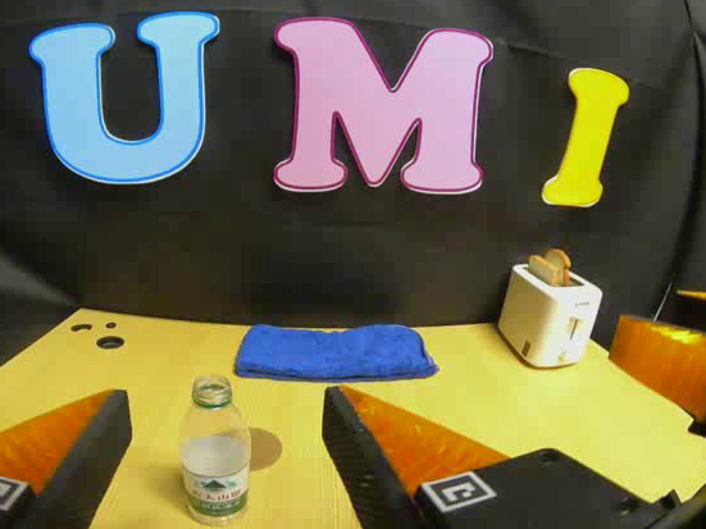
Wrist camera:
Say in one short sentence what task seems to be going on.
A robot gripper seems to be reaching to pick up a plastic bottle from the table.
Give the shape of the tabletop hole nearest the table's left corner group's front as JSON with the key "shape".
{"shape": "round"}
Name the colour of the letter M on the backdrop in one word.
Pink
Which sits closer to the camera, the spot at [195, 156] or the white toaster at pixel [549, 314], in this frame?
Closer: the spot at [195, 156]
